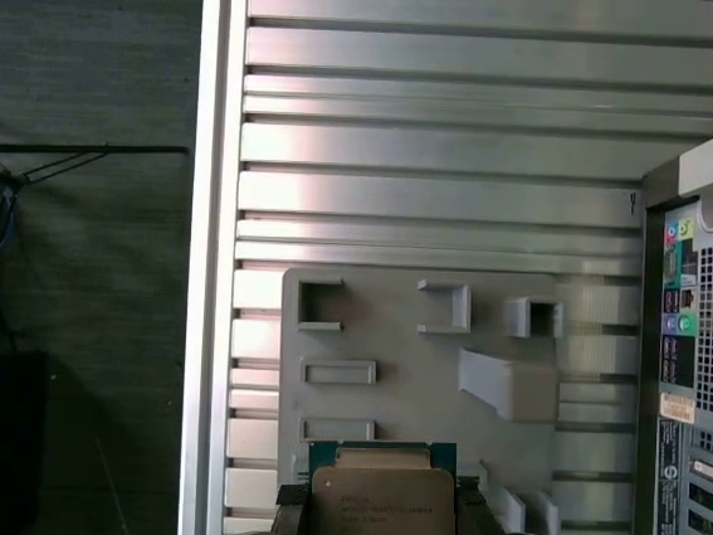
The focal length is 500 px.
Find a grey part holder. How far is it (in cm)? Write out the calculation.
Position in the image: (519, 389)
Endpoints: (502, 417), (512, 361)
Size in the image = sqrt((512 - 502)^2 + (417 - 361)^2) = 57 px
True size ≈ 3.0 cm
Distance = focal length * true size / size in the image = 500 * 3.0 / 57 = 26.3 cm
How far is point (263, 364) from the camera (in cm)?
40.5
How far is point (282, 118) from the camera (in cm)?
40.9
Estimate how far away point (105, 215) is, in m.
1.28
